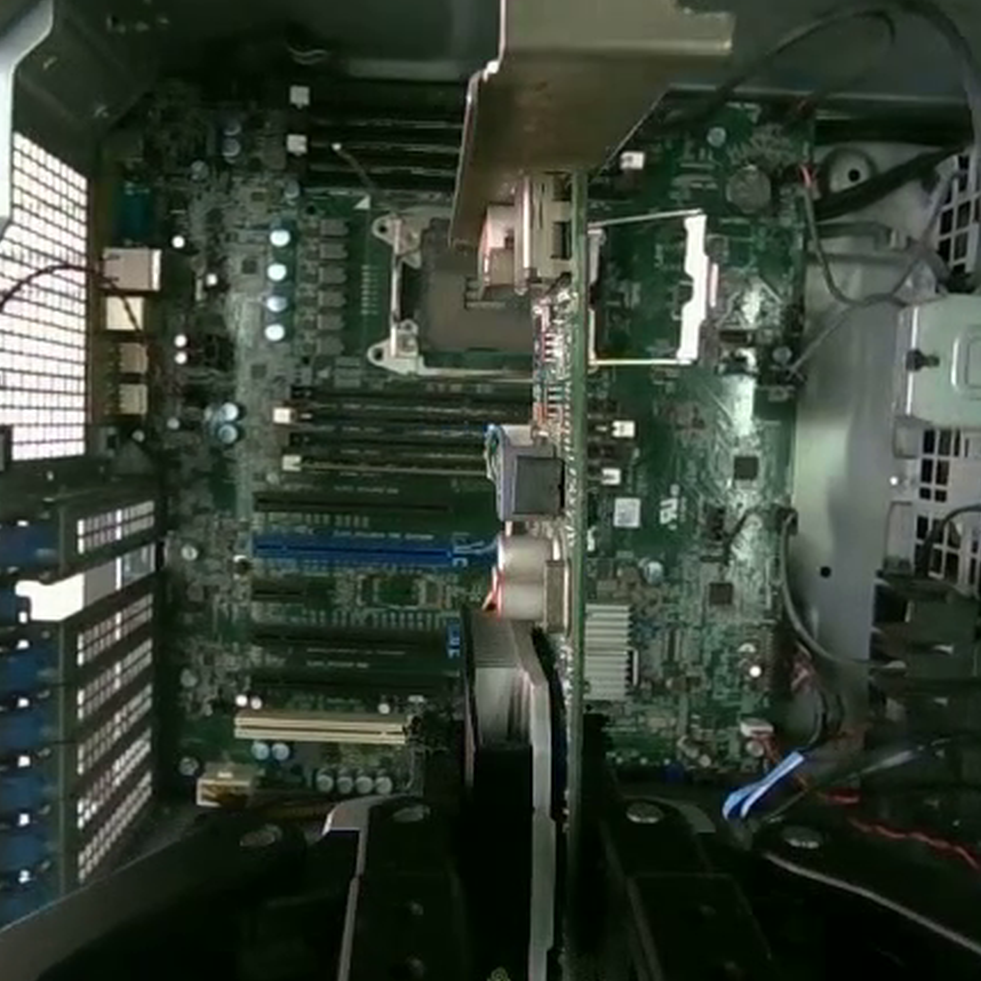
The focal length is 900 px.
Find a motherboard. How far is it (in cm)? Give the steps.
Location: (335, 378)
Edge pixels: (142, 445), (787, 445)
Size in the image = 787 − 142 = 645 px
Real size ≈ 29.1 cm
Distance from the camera = focal length × real size ÷ size in the image = 900 × 29.1 ÷ 645 = 40.6 cm
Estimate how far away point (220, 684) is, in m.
0.414
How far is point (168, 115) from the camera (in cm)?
39.4
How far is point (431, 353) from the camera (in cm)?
40.2
